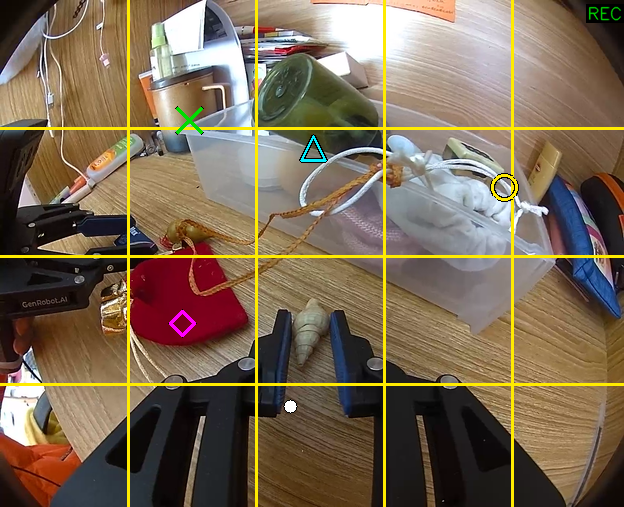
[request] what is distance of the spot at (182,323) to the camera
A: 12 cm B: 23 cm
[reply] A: 12 cm
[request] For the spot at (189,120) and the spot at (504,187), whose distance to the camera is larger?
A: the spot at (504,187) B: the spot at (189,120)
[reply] B: the spot at (189,120)
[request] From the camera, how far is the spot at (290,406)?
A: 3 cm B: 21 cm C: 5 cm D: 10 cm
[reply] D: 10 cm
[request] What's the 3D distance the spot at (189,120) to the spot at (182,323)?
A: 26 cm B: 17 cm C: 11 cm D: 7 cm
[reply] A: 26 cm
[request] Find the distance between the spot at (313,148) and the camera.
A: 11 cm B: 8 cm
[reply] A: 11 cm
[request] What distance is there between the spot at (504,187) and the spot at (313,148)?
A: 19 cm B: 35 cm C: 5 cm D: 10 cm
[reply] D: 10 cm
